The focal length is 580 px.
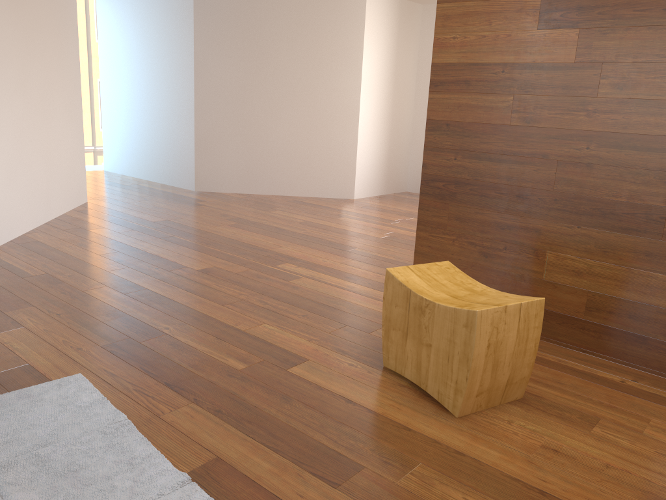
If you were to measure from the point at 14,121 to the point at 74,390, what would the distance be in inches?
111

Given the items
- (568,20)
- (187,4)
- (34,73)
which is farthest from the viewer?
(187,4)

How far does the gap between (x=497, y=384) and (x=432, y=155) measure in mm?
1393

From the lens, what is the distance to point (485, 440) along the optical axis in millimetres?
1972

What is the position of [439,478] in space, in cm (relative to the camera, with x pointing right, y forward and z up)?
(33, 175, -70)

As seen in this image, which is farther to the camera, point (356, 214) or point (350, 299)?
point (356, 214)

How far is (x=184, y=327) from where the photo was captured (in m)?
2.78

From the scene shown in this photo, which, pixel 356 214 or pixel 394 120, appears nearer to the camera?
pixel 356 214

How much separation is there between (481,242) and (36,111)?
11.8 ft

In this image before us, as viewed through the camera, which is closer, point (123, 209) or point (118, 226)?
point (118, 226)

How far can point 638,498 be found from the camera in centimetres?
171

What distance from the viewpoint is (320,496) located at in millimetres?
1648

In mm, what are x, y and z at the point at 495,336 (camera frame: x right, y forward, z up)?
(572, 2034, -304)

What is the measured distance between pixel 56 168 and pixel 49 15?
124 cm

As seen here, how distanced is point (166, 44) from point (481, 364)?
230 inches

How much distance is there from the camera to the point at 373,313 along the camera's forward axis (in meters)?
3.10

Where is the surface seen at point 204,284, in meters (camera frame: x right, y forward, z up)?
(-0.76, 3.42, -0.21)

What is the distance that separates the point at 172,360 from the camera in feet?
7.99

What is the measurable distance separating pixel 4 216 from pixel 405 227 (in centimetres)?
323

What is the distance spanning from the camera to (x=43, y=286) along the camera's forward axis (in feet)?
10.6

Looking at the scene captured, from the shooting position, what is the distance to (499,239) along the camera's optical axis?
2923 millimetres

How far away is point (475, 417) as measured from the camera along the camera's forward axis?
2.11 metres

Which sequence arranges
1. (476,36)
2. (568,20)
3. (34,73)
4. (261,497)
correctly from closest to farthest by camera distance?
(261,497) → (568,20) → (476,36) → (34,73)
